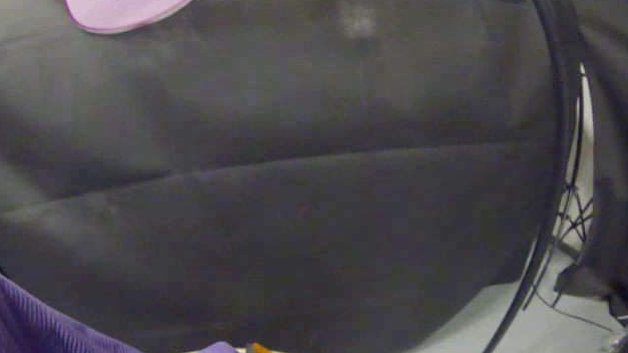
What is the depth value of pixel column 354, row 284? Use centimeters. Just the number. 58.7
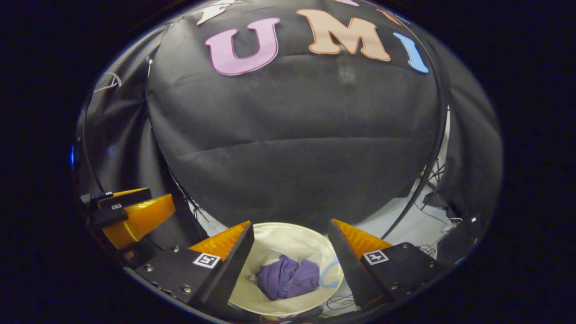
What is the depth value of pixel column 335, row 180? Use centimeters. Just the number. 56.0
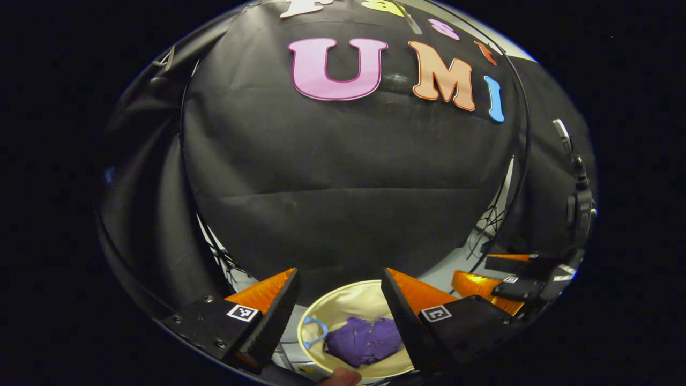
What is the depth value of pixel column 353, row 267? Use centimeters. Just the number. 61.3
